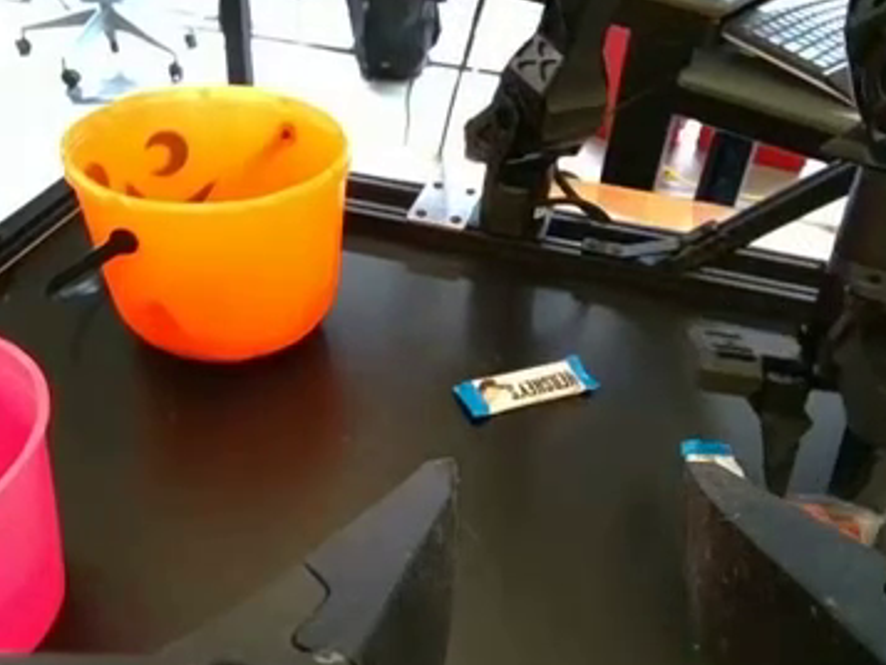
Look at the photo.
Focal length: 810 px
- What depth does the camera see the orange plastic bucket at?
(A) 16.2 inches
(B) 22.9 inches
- B
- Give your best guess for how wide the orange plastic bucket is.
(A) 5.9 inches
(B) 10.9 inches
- A
